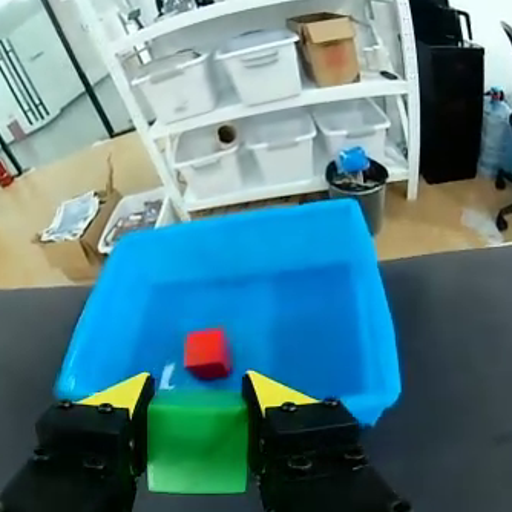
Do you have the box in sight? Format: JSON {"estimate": true}
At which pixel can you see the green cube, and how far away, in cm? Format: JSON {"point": [196, 439], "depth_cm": 9.0}
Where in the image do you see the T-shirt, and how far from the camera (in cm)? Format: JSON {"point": null, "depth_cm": null}
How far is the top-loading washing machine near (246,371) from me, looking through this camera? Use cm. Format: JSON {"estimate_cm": null}
